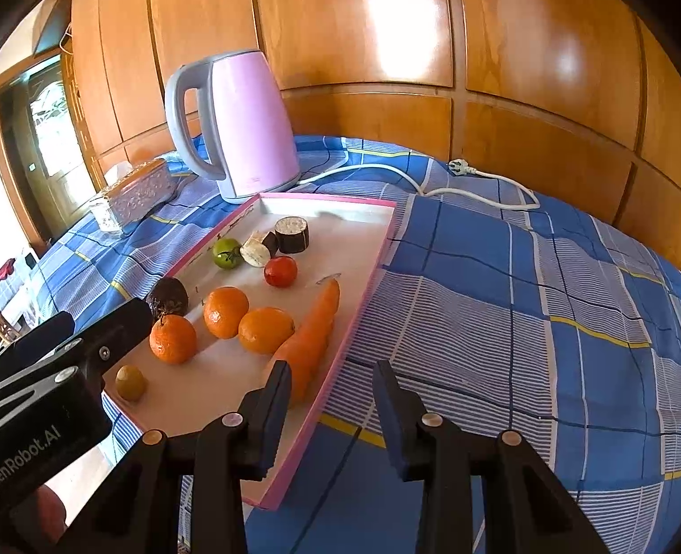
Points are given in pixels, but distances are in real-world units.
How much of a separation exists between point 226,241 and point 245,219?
3.18 inches

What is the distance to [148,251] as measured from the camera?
328mm

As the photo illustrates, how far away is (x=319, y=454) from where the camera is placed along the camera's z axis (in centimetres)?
13.5

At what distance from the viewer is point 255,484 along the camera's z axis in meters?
0.12

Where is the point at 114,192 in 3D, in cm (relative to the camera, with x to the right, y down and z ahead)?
(-40.8, -16.3, 35.5)

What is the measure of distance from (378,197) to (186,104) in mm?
634

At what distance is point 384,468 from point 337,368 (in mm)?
67

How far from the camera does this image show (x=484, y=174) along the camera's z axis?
404mm

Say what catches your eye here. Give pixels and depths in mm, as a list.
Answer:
- blue plaid tablecloth [493, 295]: 229 mm
- carrot [313, 335]: 173 mm

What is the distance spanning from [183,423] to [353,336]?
139mm

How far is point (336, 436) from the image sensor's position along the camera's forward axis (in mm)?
144

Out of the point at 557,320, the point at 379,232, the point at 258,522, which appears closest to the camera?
the point at 258,522

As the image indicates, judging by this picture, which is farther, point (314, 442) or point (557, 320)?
point (557, 320)

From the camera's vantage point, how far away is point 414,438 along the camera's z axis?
2.75 inches

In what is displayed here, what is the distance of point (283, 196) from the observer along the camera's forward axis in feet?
1.11

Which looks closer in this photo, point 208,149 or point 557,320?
point 557,320

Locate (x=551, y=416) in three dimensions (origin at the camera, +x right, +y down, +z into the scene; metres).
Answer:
(0.152, 0.096, 0.132)

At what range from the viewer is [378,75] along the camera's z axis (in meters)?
0.39
